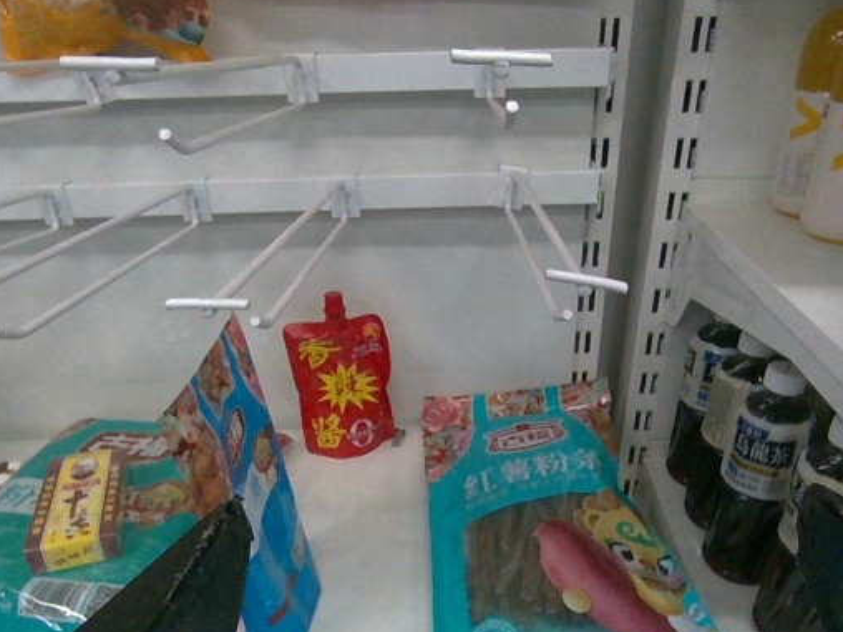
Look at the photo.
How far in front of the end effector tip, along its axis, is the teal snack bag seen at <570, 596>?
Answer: 25 cm
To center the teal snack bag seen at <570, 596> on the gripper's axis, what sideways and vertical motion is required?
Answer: right: 7 cm and down: 30 cm
